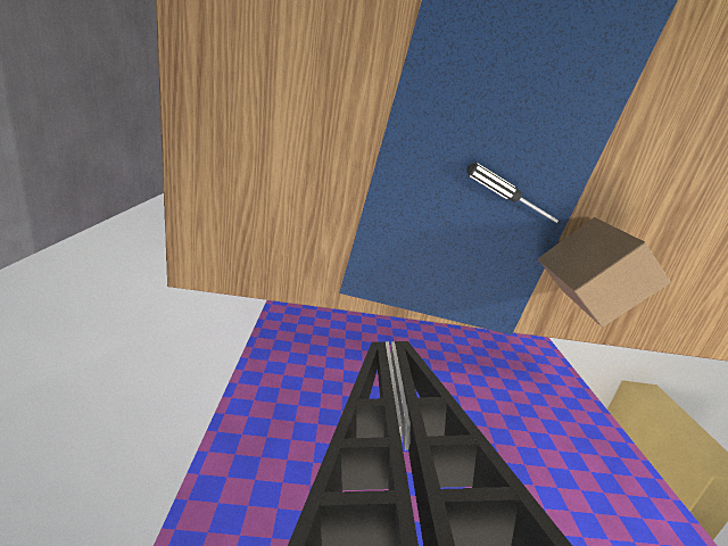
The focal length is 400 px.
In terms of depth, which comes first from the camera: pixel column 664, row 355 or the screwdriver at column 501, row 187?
The screwdriver at column 501, row 187 is nearer.
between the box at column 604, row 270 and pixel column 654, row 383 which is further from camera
Pixel column 654, row 383, by depth.
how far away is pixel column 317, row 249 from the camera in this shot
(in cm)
40.6 centimetres.
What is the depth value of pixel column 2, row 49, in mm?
Close to 388 millimetres.
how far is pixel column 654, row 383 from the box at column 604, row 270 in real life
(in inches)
I'd say 60.1 inches.
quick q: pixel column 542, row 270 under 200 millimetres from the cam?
No.
